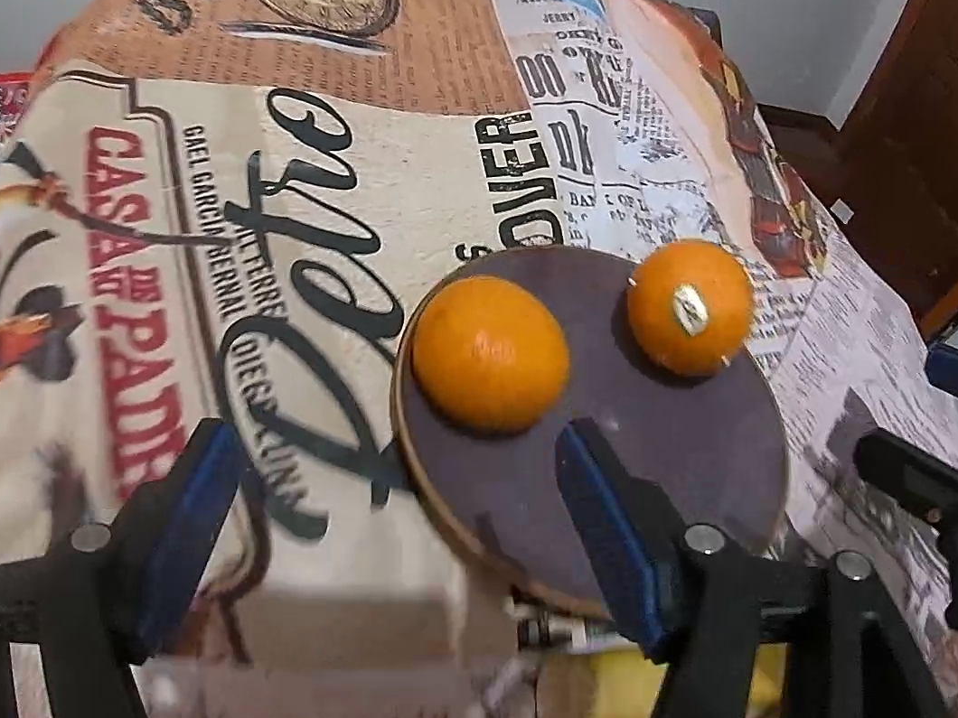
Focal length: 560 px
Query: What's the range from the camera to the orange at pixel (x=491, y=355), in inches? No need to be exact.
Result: About 8in
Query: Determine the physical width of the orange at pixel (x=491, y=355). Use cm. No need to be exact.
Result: About 6cm
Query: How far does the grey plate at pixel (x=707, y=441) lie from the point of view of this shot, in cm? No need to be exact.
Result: About 23cm
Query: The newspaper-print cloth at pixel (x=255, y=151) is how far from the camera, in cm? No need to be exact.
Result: About 33cm
